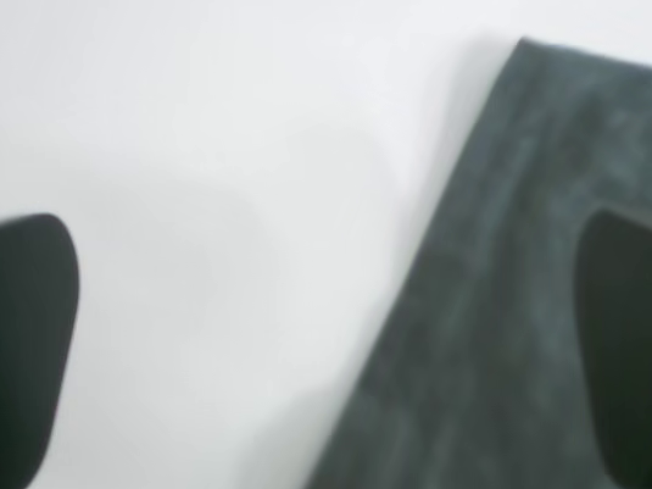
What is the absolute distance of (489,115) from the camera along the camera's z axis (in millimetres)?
196

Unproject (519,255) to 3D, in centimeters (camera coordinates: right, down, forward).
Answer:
(5.3, 0.3, 17.9)

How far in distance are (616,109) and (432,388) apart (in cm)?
9.6

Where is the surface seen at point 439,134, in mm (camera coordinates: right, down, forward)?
(34, -32, 199)

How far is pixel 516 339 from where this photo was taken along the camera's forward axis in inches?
6.75

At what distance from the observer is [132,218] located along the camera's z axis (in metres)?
0.20

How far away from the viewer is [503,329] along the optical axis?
17.3cm

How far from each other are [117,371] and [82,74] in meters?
0.10

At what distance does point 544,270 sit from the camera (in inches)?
6.96

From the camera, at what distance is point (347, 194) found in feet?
0.64

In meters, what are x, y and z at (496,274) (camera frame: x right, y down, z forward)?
(0.046, 0.009, 0.178)

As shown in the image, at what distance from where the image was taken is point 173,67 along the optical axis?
0.709ft

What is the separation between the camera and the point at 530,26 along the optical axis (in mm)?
207

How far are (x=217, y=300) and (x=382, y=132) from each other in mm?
70

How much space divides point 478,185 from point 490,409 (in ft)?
0.21

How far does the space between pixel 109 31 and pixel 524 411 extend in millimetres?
175

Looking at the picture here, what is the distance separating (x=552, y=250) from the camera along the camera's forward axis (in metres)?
0.18

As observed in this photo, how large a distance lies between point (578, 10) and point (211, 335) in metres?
0.15
